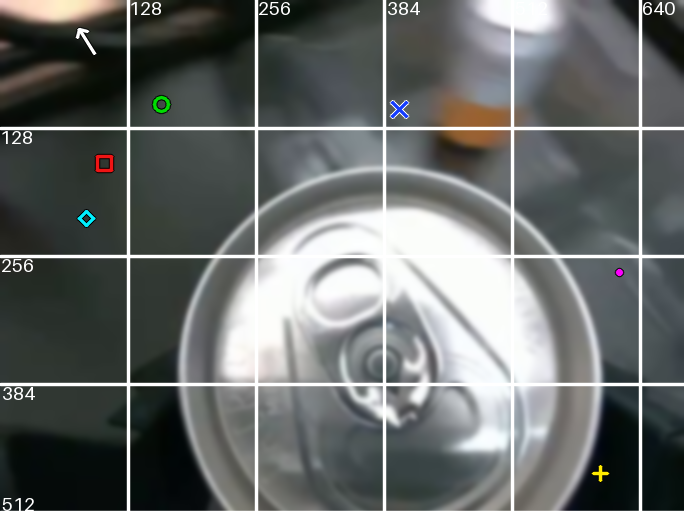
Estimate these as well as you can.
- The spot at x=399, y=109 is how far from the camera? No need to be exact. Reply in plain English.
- Roughly 43 centimeters from the viewpoint.
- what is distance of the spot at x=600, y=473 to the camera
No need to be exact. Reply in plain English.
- Its depth is about 7 centimeters.
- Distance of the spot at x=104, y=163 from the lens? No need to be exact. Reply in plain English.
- About 40 centimeters.
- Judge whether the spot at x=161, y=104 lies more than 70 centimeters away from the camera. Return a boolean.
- False
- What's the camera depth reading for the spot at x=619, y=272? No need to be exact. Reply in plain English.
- Roughly 37 centimeters.
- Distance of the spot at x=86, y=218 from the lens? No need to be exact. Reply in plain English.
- About 38 centimeters.
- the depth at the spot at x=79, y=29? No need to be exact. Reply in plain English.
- The spot at x=79, y=29 sits about 39 centimeters away.
